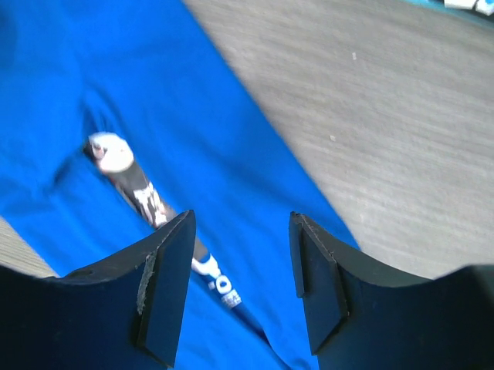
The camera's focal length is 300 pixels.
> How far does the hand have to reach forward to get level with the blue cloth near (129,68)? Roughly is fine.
14 centimeters
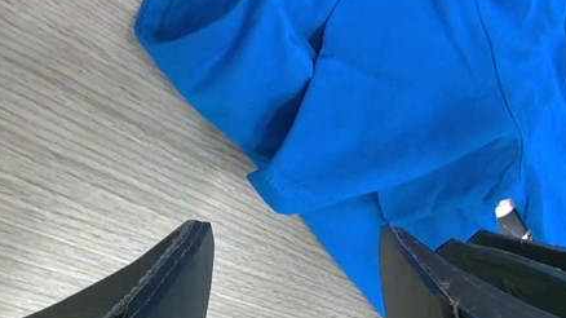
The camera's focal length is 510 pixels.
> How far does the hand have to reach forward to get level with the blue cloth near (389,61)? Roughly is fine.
13 centimeters
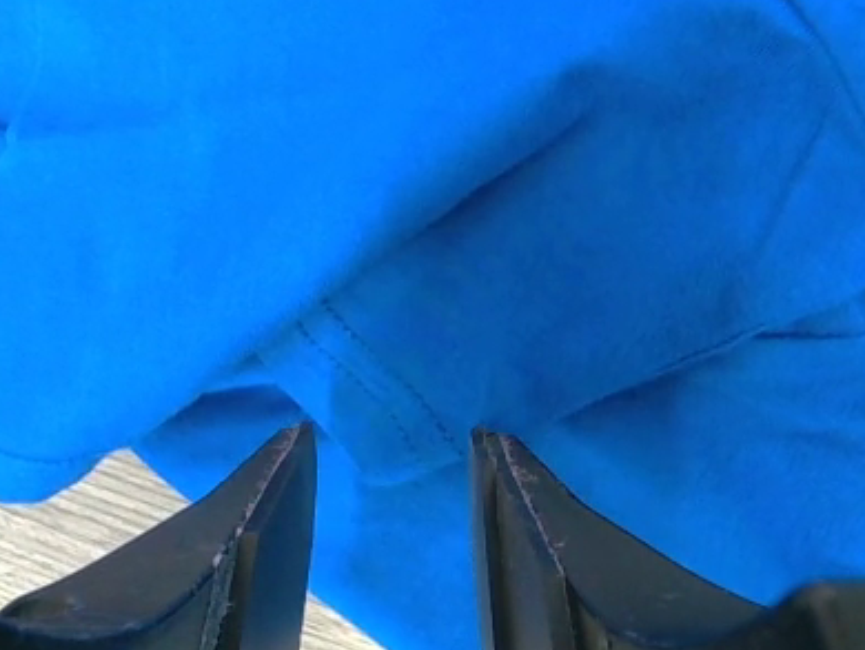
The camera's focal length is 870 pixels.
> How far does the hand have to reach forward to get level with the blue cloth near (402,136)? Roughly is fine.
3 centimeters
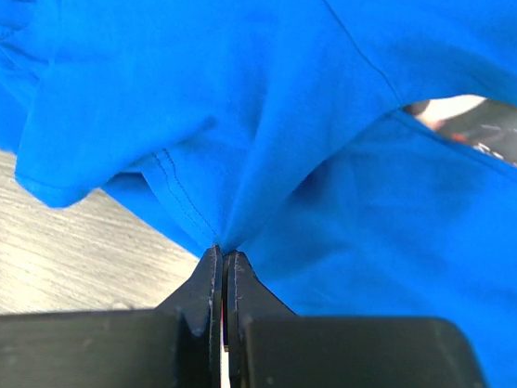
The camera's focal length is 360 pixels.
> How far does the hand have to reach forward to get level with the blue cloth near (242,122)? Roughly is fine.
5 centimeters
